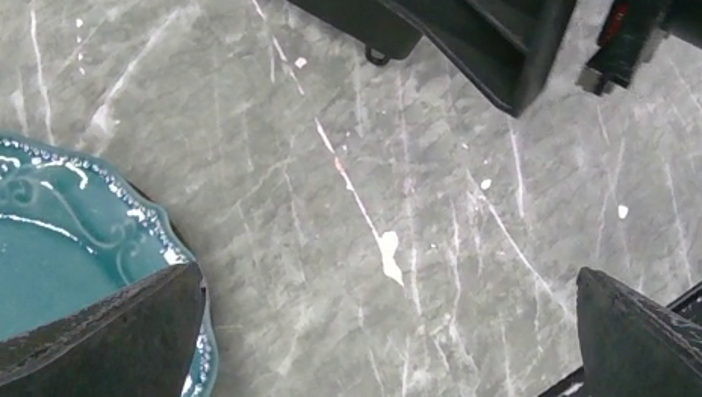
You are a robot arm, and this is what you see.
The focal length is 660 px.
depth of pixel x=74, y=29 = 389 millimetres.
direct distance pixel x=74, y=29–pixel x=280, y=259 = 176 millimetres.
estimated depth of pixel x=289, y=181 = 397 millimetres.
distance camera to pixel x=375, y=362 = 382 millimetres.
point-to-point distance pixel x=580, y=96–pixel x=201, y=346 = 314 millimetres.
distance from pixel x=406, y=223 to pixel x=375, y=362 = 87 millimetres.
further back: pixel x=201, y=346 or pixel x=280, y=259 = Pixel x=280, y=259.
